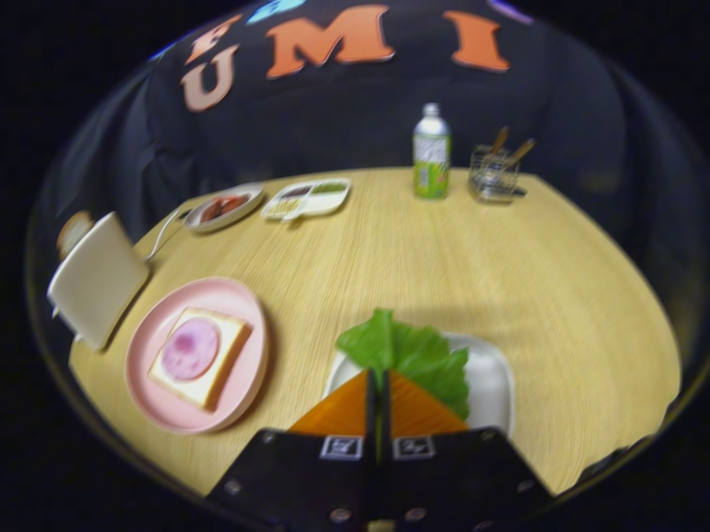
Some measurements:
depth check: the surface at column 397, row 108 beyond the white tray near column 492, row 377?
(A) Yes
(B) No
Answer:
A
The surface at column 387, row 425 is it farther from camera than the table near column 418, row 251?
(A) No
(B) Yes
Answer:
A
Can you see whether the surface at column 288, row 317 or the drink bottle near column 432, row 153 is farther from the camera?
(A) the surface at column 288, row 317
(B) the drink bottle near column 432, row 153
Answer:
B
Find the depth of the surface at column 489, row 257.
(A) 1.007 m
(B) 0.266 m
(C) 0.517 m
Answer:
B
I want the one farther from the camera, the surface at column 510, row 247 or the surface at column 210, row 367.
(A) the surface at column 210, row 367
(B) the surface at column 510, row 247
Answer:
B
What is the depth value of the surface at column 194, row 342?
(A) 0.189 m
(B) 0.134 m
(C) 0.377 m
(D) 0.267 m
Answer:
A
